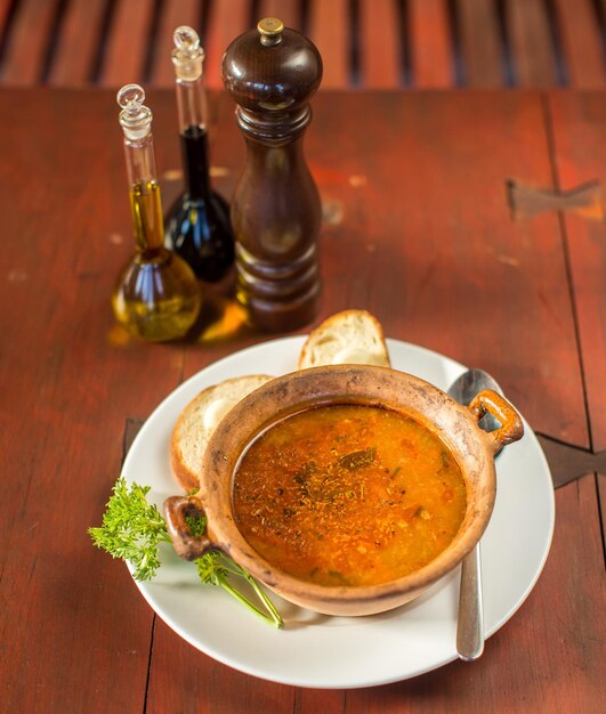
To fit around the white ceramic plate, the fingers should spread 22 centimeters.
The breadth of the clay soup bowl is about 15 centimeters.
The actual length of the clay soup bowl is close to 21 centimeters.
Measured from the camera, the metal spoon is 94 centimeters away.
